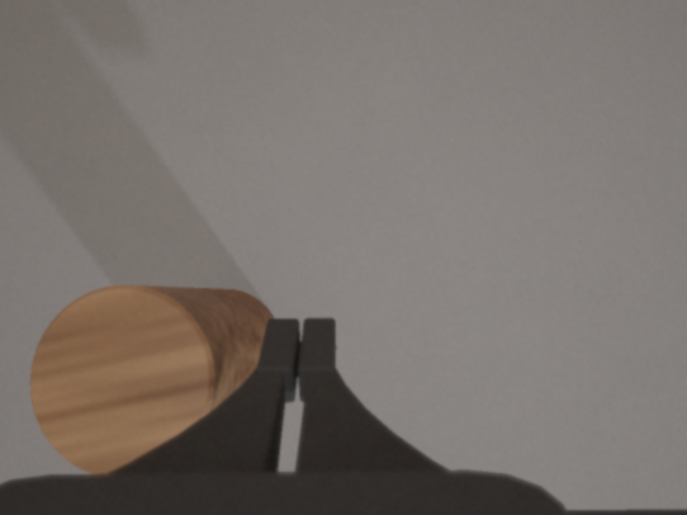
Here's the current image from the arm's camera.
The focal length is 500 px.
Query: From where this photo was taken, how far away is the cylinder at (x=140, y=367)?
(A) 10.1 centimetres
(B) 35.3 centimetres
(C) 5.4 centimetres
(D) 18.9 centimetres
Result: (A) 10.1 centimetres
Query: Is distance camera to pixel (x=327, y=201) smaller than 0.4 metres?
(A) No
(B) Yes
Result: (B) Yes
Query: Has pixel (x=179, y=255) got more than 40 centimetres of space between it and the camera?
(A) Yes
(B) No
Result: (B) No
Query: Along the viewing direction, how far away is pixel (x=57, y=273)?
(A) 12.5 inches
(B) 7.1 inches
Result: (B) 7.1 inches
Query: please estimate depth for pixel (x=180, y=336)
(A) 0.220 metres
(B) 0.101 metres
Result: (B) 0.101 metres
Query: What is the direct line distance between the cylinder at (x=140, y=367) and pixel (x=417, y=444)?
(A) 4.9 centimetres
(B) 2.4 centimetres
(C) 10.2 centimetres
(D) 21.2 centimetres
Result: (C) 10.2 centimetres
